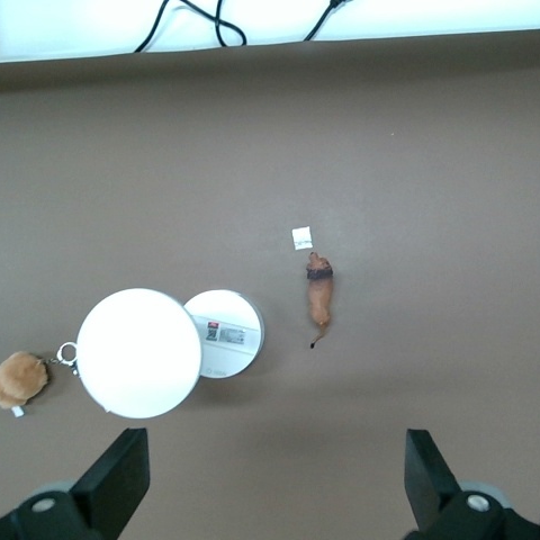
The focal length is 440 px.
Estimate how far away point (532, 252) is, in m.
0.600
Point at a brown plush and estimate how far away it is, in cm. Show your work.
Pixel: (18, 379)
Endpoints: (2, 362), (29, 398)
Apparent size = √((29 - 2)² + (398 - 362)²) = 45 px
Physical size ≈ 6.0 cm
Depth = focal length · physical size / apparent size = 440 · 6.0 / 45 = 58.7 cm
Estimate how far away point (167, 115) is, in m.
0.625
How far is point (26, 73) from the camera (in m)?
0.635
